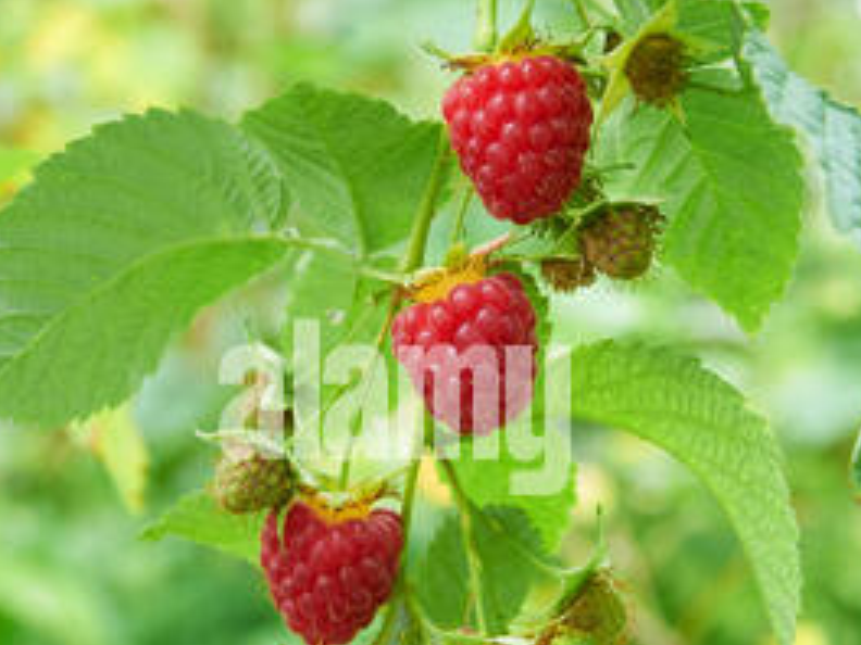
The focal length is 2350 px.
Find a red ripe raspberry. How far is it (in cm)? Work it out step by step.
Position in the image: (520, 135)
Edges: (516, 60), (526, 219)
Apparent span = sqrt((526 - 516)**2 + (219 - 60)**2) = 159 px
Real span ~ 2.0 cm
Distance from the camera = focal length * real span / apparent span = 2350 * 2.0 / 159 = 29.6 cm
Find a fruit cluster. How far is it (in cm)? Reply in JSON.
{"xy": [344, 552], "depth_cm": 32.6}
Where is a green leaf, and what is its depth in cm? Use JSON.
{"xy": [109, 265], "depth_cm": 33.8}
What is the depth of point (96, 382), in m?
0.339
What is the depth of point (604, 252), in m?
0.308
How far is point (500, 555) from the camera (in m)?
0.347
